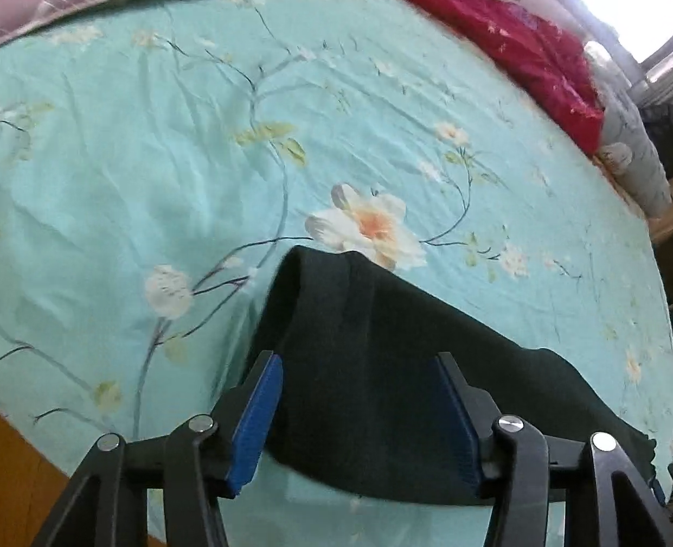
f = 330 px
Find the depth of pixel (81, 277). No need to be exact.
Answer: Approximately 16 cm
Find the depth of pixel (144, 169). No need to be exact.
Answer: Approximately 21 cm
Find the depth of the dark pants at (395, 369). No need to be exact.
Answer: Approximately 19 cm
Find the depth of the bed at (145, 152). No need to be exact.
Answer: Approximately 21 cm
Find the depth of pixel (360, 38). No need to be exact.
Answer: Approximately 42 cm
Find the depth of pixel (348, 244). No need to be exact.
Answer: Approximately 26 cm
